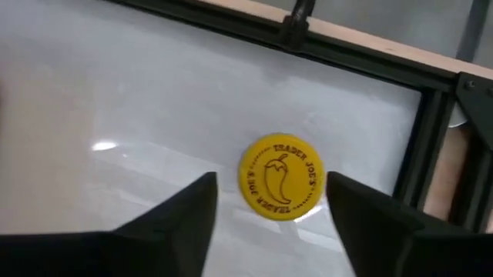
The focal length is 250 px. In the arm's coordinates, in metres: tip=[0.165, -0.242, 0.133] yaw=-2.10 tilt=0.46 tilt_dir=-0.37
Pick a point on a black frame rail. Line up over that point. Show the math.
Black frame rail: pixel (449, 87)
Where the gripper would land: (273, 178)
Gap right in the image: about 0.169 m
Gap up in the image: about 0.079 m
Image right, in the arm's axes = (cos(yaw), sin(yaw)) = (cos(-2.10), sin(-2.10)) = (-0.505, -0.863)
Image up, in the arm's axes = (-sin(yaw), cos(yaw)) = (0.863, -0.505)
Move = gap right * image right + gap up * image up = 0.169 * (-0.505, -0.863) + 0.079 * (0.863, -0.505) = (-0.017, -0.186) m
Goal = tip + move = (0.165, -0.242) + (-0.017, -0.186) = (0.148, -0.428) m
Distance to move = sqrt((-0.017)^2 + (-0.186)^2) = 0.187 m
Lined up before the move (within 0.02 m)? 0.187 >= 0.02, so no
